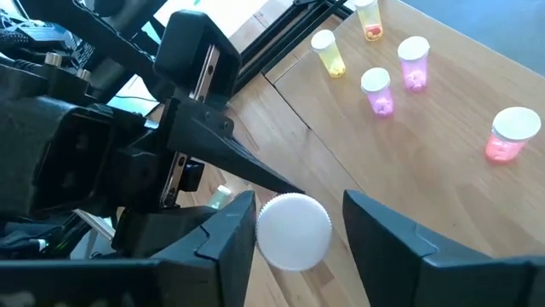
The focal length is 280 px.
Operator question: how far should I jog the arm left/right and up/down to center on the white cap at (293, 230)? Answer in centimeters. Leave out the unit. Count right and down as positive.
-0.5, +0.4
